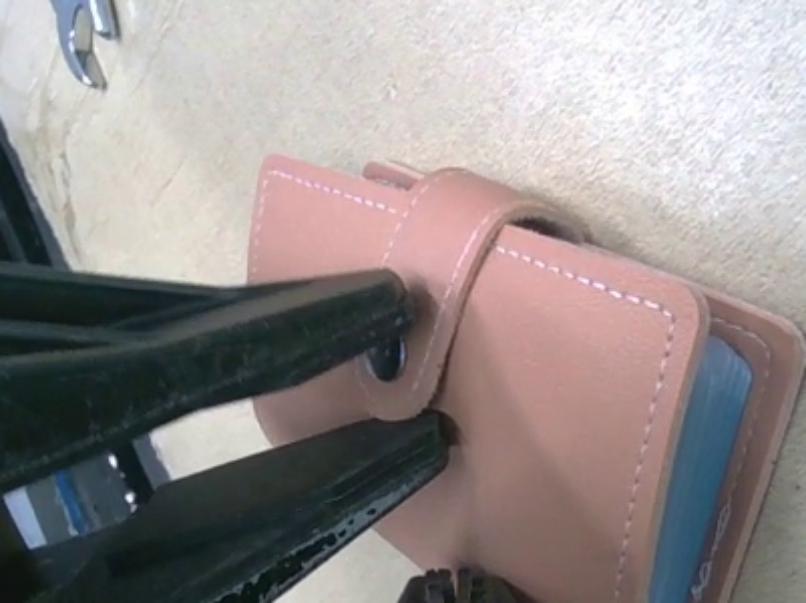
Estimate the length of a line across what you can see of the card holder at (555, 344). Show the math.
Physical span ≈ 6.6 cm
Edge pixels: (412, 560), (576, 224)
Apparent span = sqrt((576 - 412)^2 + (560 - 224)^2) = 374 px
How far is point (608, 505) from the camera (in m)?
0.12
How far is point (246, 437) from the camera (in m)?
0.26
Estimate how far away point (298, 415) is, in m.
0.18
